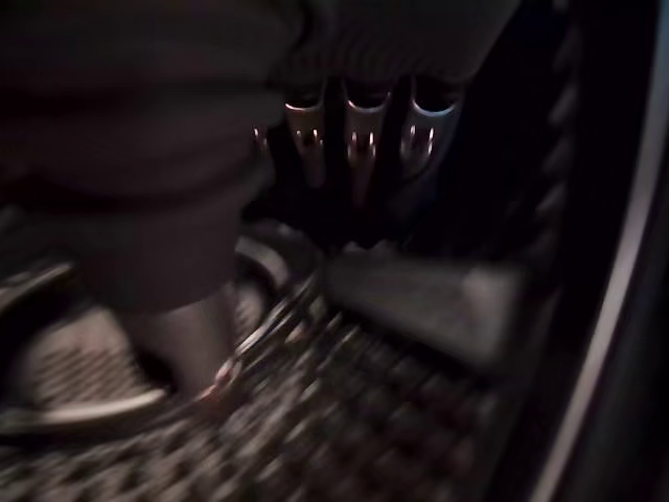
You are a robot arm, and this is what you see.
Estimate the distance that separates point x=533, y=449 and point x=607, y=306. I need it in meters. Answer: 0.049m
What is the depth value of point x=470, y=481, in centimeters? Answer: 9.7cm
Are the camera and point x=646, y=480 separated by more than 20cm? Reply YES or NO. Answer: NO
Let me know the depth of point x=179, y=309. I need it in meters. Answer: 0.078m
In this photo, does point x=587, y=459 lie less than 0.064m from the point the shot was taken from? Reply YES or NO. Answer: NO
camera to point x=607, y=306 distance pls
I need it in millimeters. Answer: 103mm
